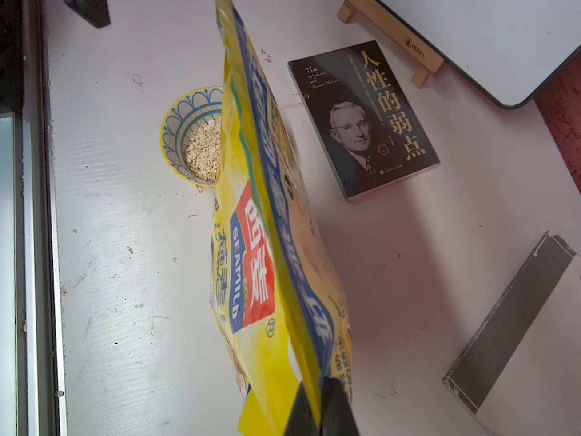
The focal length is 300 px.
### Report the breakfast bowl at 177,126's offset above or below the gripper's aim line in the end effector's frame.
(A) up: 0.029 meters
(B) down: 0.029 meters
A

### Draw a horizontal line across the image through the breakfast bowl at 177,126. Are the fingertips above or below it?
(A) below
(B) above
A

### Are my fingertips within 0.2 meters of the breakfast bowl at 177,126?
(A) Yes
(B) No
B

